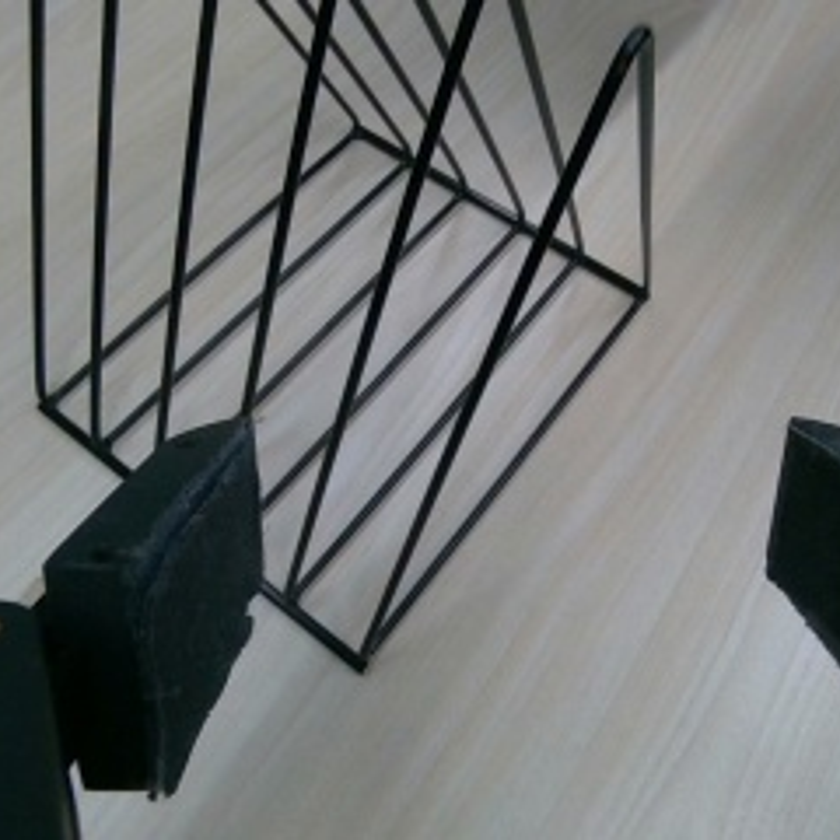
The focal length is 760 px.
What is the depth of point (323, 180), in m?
0.352
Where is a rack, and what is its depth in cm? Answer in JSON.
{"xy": [365, 533], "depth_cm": 27.6}
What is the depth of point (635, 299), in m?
0.325
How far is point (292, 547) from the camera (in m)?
0.271
